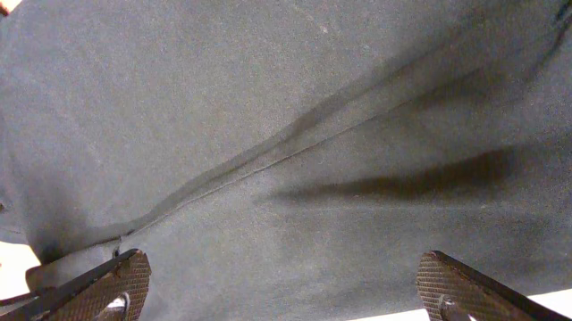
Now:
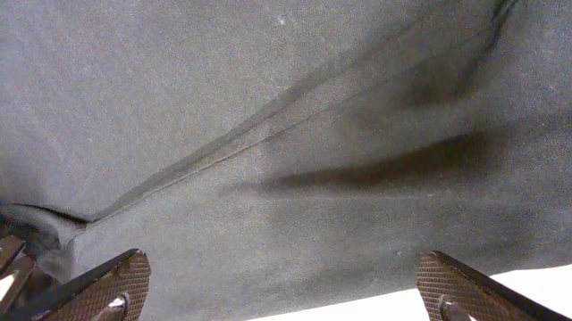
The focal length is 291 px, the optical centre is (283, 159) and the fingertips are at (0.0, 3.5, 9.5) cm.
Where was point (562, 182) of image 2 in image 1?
out of view
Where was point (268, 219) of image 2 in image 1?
[305, 228]
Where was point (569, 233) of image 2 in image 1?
out of view
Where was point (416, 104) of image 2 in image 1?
[469, 113]
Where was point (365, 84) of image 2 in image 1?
[413, 92]
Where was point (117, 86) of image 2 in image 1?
[155, 95]
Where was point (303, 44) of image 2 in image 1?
[346, 52]
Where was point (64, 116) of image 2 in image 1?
[103, 123]
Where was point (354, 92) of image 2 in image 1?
[401, 100]
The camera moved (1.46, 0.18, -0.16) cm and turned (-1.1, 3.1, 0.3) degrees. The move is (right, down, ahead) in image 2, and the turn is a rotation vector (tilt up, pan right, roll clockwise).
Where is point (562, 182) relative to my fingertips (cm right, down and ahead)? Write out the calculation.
In image 1: out of view, so can't triangulate
Depth by eye ~ 13.3 cm
Right of the camera ~ 12.9 cm
Down from the camera ~ 1.1 cm
From the fingertips = (right, down, depth) - fingertips = (12.9, 1.1, 13.3) - (0.0, 3.5, 9.5) = (12.9, -2.4, 3.8) cm
Is that point where the fingertips would close? no
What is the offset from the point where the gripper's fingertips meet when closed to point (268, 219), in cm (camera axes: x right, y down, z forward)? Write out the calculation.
In image 1: (305, 228)
Lens distortion: small
Without the rotation = (305, 228) rotated by (1.1, -3.1, -0.3) degrees = (289, 222)
Parallax in x = 289 - 268 = 21 px
Pixels from centre = 289 - 283 = 6 px
Depth = (focal length * move right - pixels from centre * move ahead) / parallax = (291 * 1.46 - 6 * (-0.16)) / 21 = (424.86 - (-0.96)) / 21 = 425.82 / 21 = 20.3 cm
Right of the camera = (x - centre x) * depth / focal length = (268 - 283) * 20.3 / 291 = -1.0 cm
Down from the camera = (y - centre y) * depth / focal length = (219 - 159) * 20.3 / 291 = 4.2 cm
From the fingertips = (right, down, depth) - fingertips = (-1.0, 4.2, 20.3) - (0.0, 3.5, 9.5) = (-1.0, 0.7, 10.8) cm
Is that point where the fingertips would close? no
